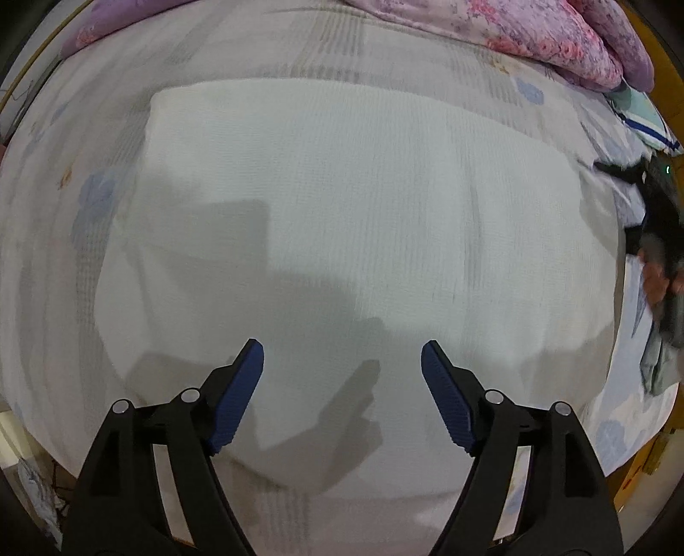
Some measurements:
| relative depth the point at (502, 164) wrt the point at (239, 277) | 0.03 m |
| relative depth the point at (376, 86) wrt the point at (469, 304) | 0.03 m |
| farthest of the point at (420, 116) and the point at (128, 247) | the point at (420, 116) |
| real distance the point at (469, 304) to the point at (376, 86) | 0.23 m |
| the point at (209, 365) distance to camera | 0.17 m |
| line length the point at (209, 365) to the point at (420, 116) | 0.27 m |
